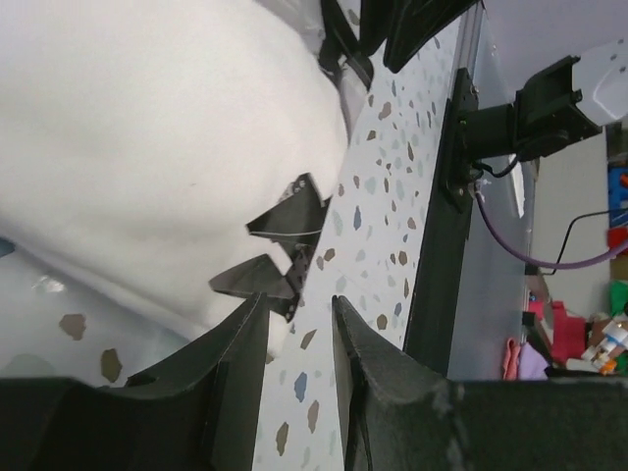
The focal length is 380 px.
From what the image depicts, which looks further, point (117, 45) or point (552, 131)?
point (552, 131)

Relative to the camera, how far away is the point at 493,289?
61.8 cm

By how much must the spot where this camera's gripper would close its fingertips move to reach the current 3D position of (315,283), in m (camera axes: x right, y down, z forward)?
(0.005, 0.006, 0.116)

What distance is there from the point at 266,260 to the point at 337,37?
0.530 feet

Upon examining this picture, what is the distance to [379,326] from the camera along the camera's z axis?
0.332m

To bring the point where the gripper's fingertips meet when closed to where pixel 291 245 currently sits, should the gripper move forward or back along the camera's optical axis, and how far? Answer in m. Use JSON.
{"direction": "forward", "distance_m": 0.056}

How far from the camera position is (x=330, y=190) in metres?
0.226

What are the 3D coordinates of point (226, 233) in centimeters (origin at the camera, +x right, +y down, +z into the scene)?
(-4.2, -0.3, 17.2)

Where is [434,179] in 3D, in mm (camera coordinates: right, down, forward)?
(132, -69, 443)

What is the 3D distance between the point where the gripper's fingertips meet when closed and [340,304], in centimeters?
2.3

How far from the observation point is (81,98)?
0.124 meters

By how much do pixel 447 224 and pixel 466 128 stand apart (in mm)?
125

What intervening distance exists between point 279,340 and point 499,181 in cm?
61.0

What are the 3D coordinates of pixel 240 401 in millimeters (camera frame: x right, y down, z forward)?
(-19, 40, 93)

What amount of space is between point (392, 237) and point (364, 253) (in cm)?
5.3

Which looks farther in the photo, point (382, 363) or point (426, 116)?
point (426, 116)

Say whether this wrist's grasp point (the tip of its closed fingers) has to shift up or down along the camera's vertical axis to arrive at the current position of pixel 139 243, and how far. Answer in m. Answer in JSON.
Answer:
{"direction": "up", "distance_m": 0.022}

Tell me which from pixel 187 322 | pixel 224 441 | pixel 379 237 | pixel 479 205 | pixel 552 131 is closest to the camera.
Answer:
pixel 224 441

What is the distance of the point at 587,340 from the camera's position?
1001 mm

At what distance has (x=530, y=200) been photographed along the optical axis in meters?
0.907

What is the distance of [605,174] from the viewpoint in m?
2.341

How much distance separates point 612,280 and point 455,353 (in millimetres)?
2126

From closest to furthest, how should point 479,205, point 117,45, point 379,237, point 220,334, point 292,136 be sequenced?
point 220,334, point 117,45, point 292,136, point 379,237, point 479,205

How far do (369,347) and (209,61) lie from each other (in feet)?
0.459

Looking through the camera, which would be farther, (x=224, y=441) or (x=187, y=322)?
(x=187, y=322)

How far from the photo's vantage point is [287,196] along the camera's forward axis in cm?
19.9

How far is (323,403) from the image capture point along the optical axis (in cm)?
26.7
